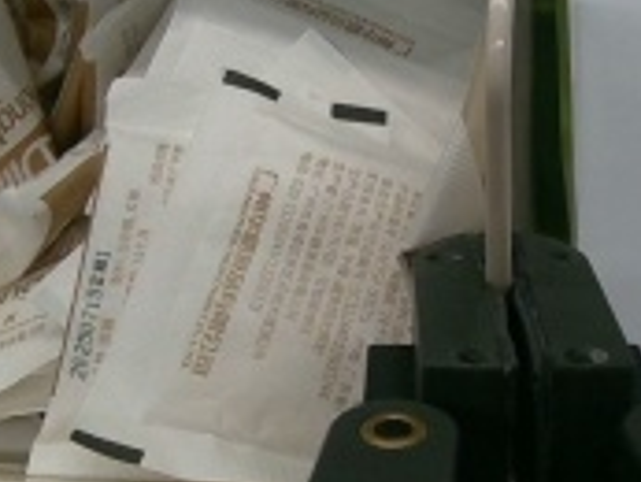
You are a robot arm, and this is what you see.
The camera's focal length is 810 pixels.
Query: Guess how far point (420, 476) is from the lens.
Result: 2.5 inches
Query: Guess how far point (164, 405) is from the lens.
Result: 4.5 inches
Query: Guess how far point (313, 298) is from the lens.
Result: 4.5 inches
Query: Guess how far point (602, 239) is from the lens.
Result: 8.1 inches
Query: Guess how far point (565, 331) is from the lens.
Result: 3.0 inches
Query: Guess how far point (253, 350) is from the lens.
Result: 4.5 inches
